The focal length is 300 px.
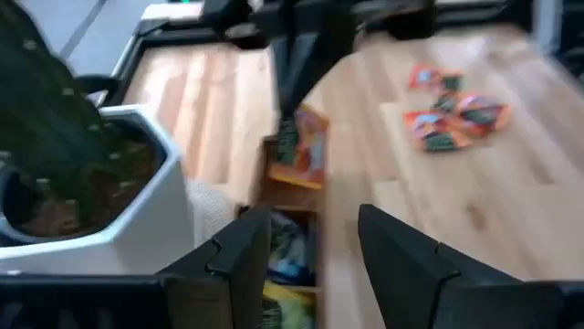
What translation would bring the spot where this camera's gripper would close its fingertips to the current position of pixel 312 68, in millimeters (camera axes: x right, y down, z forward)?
(4, -92, 110)

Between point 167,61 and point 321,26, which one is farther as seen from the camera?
point 167,61

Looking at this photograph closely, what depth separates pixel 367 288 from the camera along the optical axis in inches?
11.52

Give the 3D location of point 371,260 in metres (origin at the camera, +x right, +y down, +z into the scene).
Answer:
(0.024, 0.029, 0.093)

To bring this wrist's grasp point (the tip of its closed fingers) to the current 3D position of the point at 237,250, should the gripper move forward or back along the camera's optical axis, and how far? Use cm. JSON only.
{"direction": "back", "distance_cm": 4.2}

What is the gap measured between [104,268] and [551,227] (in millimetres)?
432

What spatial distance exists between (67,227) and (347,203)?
0.27 metres

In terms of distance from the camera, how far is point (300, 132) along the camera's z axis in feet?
0.83

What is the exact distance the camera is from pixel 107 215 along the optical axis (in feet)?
0.68

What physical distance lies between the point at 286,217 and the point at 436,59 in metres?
0.42

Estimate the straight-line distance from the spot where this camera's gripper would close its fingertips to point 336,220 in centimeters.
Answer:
23.6

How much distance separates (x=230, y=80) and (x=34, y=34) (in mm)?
369

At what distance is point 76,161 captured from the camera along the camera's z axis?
0.626 ft

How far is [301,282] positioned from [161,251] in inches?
4.78

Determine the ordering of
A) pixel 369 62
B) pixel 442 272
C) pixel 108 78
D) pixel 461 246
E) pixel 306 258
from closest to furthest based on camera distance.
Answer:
pixel 442 272, pixel 306 258, pixel 461 246, pixel 108 78, pixel 369 62

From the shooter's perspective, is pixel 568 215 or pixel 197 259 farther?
pixel 568 215

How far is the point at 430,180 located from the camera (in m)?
0.37

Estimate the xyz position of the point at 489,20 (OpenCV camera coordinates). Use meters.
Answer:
(0.386, -0.289, 0.578)

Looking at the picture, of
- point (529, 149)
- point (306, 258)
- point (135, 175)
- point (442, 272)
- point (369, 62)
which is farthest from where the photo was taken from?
point (369, 62)

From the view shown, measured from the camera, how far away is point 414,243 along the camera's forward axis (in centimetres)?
7.4

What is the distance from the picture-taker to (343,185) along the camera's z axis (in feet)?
1.20

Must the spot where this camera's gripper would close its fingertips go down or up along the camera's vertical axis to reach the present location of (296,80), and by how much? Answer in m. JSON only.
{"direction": "up", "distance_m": 0.081}

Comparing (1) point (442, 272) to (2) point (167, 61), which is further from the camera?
(2) point (167, 61)

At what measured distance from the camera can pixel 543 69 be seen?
492 millimetres

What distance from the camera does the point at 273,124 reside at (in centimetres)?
43.7

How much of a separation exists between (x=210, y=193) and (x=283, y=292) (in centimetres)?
16.8

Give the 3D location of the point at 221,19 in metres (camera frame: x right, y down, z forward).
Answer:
(-0.061, -0.124, 0.247)
